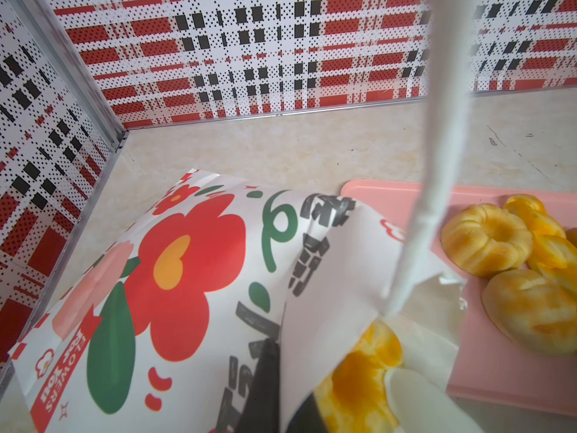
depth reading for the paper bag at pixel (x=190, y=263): 12 centimeters
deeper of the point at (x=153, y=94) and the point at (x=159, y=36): the point at (x=153, y=94)
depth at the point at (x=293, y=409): 6 centimeters
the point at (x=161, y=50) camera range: 46 centimeters
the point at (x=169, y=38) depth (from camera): 45 centimeters
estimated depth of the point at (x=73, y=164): 45 centimeters
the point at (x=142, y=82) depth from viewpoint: 50 centimeters
